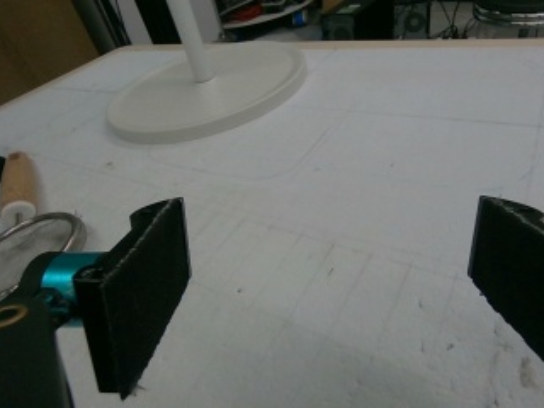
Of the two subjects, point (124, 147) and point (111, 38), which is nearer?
point (124, 147)

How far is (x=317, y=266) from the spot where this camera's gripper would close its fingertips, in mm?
71

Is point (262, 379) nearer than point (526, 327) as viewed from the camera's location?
No

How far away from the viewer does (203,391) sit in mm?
145

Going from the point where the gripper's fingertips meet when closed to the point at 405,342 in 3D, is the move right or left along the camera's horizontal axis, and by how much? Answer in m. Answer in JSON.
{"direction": "right", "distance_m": 0.037}

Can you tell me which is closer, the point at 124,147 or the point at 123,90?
the point at 124,147

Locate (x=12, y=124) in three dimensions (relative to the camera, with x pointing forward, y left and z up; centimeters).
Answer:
(44.9, 30.5, 9.3)

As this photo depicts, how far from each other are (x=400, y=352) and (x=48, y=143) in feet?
1.251

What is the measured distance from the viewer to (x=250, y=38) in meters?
2.702

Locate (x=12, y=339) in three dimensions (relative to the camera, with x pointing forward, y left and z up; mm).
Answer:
(53, 36, -19)

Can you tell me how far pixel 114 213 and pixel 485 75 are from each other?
0.296 metres

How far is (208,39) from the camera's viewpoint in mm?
2444

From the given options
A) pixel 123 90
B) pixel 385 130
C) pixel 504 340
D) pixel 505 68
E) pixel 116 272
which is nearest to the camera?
pixel 116 272

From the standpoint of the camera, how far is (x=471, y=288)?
0.492 ft

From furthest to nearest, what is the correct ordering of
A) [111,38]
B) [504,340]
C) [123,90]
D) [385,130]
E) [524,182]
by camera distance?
[111,38] > [123,90] > [385,130] > [524,182] > [504,340]

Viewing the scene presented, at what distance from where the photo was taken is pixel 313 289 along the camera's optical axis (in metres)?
0.169

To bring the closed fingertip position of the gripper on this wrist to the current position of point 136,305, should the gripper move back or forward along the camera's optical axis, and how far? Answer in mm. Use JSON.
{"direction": "back", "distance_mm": 39}

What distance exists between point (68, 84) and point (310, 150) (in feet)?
1.417

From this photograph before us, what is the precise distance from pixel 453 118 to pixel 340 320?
0.565ft

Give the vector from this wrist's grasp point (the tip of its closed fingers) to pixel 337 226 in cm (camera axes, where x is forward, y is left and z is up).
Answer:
(8.3, -2.0, -0.6)

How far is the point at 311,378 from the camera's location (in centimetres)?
13.9

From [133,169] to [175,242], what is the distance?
0.224 m

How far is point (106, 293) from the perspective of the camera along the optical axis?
0.206 feet

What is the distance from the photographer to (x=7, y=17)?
63.92 inches

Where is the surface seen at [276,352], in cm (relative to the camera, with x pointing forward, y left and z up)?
(15.0, -0.2, -6.1)

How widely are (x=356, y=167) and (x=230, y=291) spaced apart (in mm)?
110

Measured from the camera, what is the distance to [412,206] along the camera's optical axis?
19.4 centimetres
